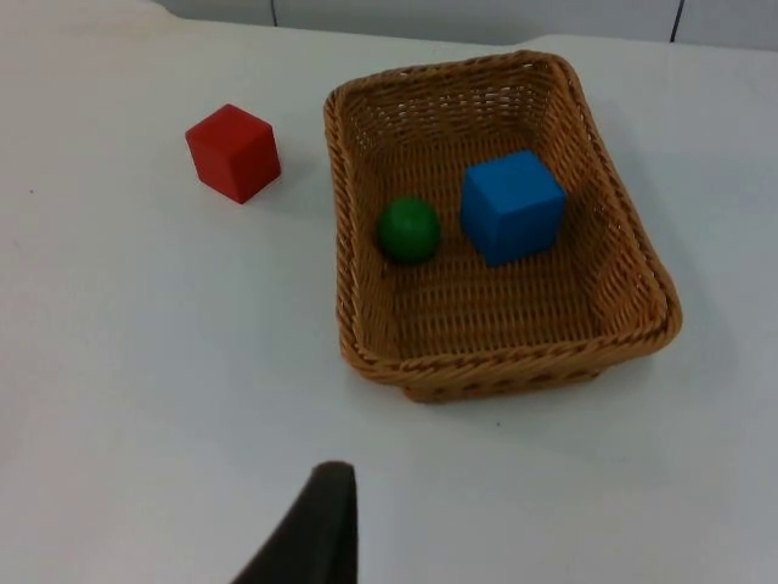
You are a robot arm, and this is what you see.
Q: Confirm or deny: the green ball is wider than 20mm. Yes or no?
A: yes
Q: Confirm or deny: the basket is wider than 300mm. Yes or no?
A: no
Q: How far does the basket lie from the point of view of this shot?
A: approx. 402mm
Q: What's the z-distance of the green ball from the camera?
A: approx. 489mm
Q: From where this photo was taken, how far away is the red cube?
A: approx. 549mm
